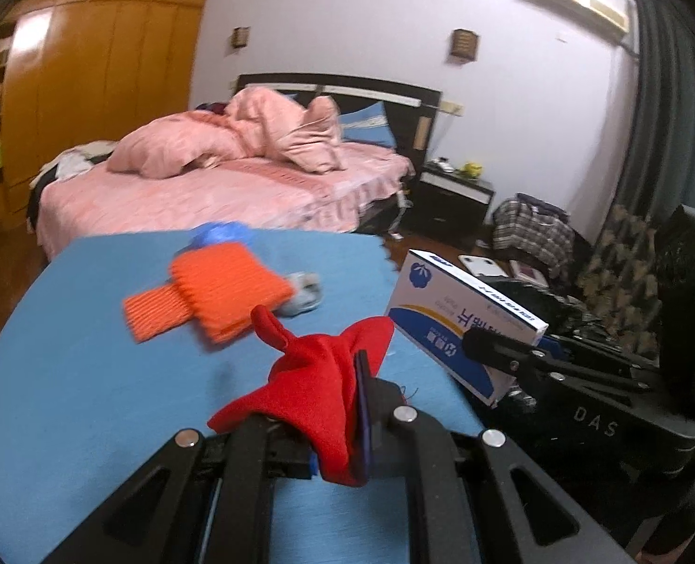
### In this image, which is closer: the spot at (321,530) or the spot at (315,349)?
spot at (315,349)

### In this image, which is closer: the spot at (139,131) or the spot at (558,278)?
spot at (139,131)

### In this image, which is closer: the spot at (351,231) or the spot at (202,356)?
spot at (202,356)

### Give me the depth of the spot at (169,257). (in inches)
14

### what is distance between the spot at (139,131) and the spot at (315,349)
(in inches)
49

